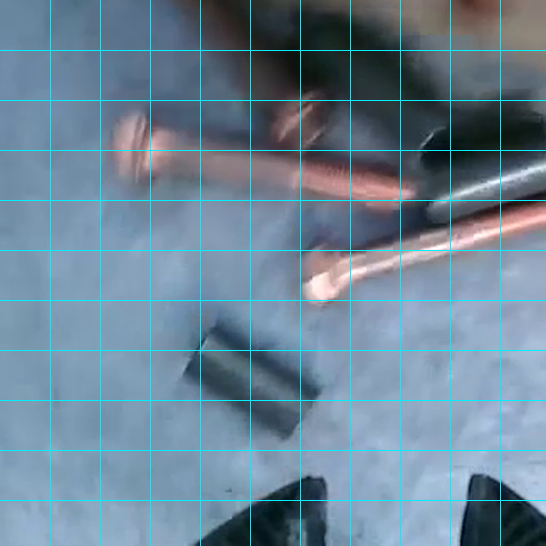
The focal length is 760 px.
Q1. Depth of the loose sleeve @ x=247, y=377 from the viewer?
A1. 20.2 cm

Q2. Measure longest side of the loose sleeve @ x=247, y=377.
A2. 3.4 cm

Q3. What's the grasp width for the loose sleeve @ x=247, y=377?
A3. 2.1 cm

